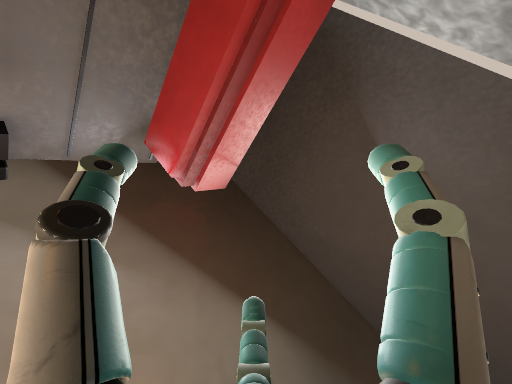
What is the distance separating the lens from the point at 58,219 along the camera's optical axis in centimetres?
6.0

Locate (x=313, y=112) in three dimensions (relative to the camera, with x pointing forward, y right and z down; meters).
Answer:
(3.319, 0.905, -1.252)

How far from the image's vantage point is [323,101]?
3.219 m

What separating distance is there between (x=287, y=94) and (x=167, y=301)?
336.5 centimetres

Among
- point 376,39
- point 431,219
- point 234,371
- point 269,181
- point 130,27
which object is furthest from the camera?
point 269,181

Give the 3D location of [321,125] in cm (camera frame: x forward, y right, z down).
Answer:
(326.6, 101.5, -103.0)

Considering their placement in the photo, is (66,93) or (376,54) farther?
(376,54)

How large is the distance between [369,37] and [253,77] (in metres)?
2.306

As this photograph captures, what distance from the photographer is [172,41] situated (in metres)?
1.726

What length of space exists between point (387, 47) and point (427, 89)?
0.752 meters

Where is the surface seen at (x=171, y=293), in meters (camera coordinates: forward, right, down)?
(1.947, -0.781, 0.938)

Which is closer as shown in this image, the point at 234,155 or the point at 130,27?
the point at 130,27

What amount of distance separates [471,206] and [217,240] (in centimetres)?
302.4

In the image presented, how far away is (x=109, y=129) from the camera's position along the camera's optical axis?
1.859 m

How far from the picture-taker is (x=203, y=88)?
1.553 meters

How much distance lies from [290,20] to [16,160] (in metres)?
2.928

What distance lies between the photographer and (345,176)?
312.9 centimetres

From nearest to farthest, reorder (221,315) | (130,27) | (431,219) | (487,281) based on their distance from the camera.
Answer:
(431,219), (130,27), (221,315), (487,281)

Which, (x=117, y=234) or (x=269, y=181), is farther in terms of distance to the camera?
(x=269, y=181)

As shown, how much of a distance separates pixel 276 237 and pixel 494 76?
3239 millimetres

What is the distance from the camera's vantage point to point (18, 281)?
146.6 cm

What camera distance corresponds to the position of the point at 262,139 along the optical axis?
388.9cm

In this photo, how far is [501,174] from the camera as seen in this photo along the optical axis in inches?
88.42
